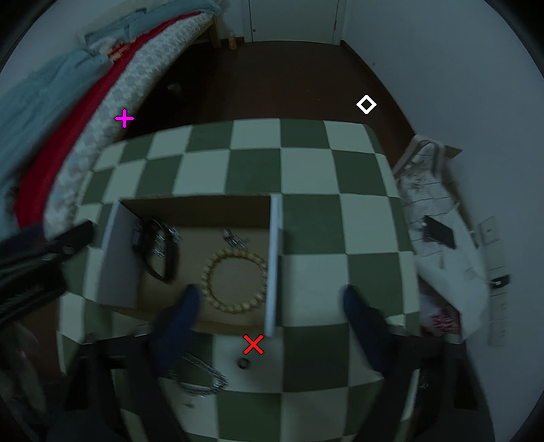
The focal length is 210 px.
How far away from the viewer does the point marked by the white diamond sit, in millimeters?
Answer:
982
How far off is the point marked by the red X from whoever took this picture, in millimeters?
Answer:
199
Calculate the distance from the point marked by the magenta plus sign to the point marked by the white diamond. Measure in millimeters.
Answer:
1208
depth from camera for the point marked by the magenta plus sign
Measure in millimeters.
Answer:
414
